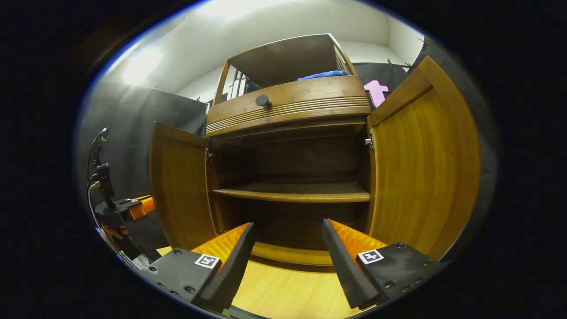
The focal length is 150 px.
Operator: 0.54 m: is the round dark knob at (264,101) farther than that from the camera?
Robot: no
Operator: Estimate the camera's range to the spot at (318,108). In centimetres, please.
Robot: 33.0 cm
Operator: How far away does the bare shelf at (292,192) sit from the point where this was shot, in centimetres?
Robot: 44.9 cm
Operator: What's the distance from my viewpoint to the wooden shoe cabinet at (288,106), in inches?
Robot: 14.1 in
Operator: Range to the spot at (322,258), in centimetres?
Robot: 42.5 cm
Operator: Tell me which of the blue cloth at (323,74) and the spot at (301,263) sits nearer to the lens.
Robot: the blue cloth at (323,74)
